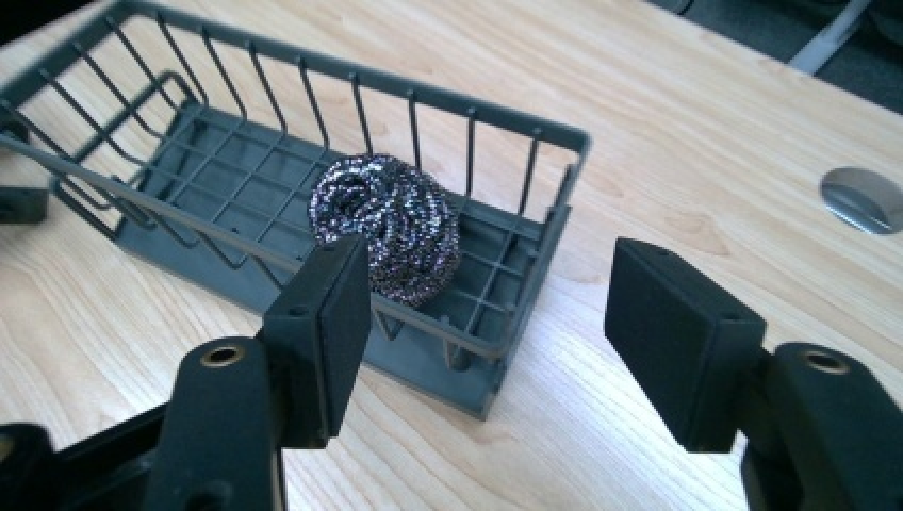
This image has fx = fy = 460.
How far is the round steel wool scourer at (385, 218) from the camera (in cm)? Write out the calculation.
Physical size ≈ 6.1 cm
Endpoints: (328, 168), (451, 277)
Size in pixels = √((451 - 328)² + (277 - 168)²) = 164 px
Distance from the camera = focal length × physical size / size in pixels = 460 × 6.1 / 164 = 17.1 cm
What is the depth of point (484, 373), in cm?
21.0
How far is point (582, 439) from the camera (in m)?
0.214
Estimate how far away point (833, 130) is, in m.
0.302
